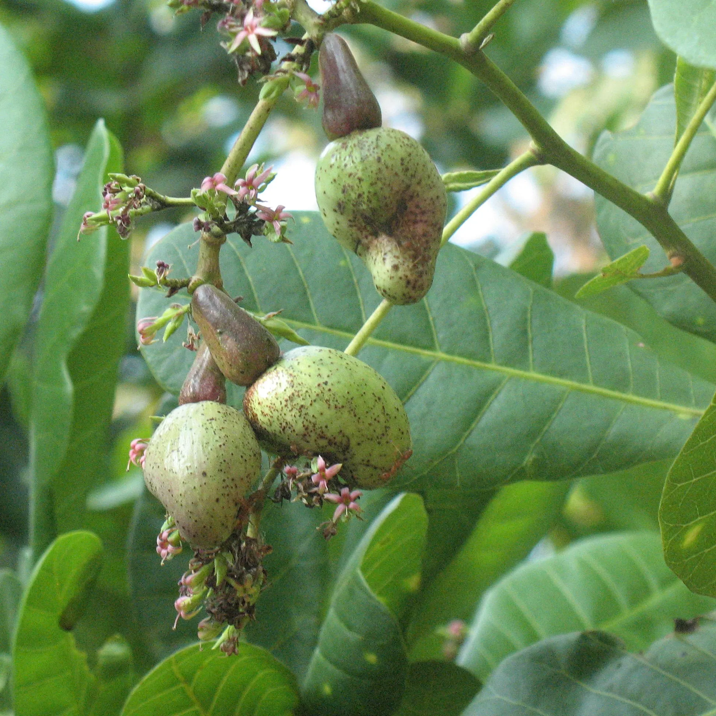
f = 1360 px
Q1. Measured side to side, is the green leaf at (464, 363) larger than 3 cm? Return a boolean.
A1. True

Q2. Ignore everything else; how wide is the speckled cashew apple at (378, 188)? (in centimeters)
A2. I'd put it at 2.5 cm.

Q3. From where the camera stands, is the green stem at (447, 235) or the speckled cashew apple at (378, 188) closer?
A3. The speckled cashew apple is nearer.

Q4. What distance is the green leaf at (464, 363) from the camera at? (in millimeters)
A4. The depth is 352 mm.

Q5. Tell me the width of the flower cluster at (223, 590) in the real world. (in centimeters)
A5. Just about 2.2 cm.

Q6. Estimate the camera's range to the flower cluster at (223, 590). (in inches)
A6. Its depth is about 10.6 in.

